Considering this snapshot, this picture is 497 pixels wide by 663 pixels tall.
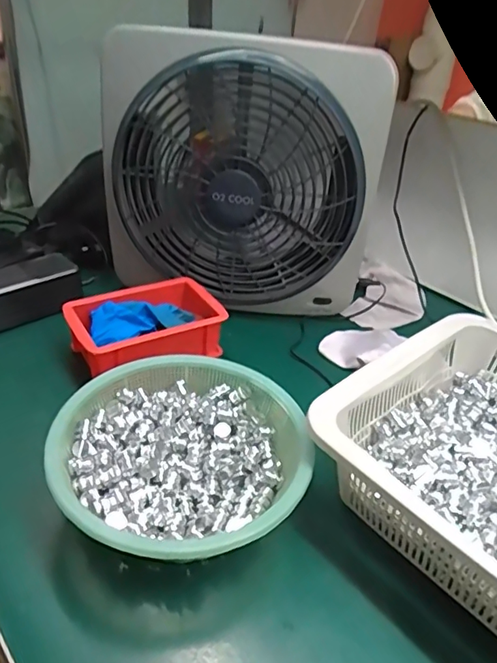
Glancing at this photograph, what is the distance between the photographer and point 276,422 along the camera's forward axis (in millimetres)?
433

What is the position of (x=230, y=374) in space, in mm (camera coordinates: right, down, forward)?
(-16, 38, 454)

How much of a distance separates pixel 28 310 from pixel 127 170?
0.194 m

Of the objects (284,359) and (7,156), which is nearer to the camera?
(284,359)

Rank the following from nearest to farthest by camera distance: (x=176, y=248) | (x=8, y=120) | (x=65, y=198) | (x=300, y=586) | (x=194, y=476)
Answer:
(x=300, y=586), (x=194, y=476), (x=176, y=248), (x=65, y=198), (x=8, y=120)

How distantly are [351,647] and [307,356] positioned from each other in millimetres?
304

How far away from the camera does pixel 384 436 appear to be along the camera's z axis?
41.4cm

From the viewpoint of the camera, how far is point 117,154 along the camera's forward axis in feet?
1.855

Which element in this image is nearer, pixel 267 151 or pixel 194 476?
pixel 194 476

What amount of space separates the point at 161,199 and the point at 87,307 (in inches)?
6.05

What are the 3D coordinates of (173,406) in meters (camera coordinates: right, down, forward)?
(-0.063, 0.063, 0.434)

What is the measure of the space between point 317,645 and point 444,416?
0.212m

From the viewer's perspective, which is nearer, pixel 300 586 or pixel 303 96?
pixel 300 586

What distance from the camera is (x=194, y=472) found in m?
0.399

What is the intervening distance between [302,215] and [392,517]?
1.106 ft

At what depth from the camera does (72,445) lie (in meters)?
0.379

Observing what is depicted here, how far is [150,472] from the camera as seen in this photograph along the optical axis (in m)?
0.387

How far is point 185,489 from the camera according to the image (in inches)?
15.33

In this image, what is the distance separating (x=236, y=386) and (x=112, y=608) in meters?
0.194

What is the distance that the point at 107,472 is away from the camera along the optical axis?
37.3 centimetres

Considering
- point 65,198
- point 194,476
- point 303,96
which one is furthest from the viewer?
point 65,198

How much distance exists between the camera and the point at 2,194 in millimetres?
1705

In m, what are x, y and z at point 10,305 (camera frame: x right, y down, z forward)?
(-0.260, -0.029, 0.559)
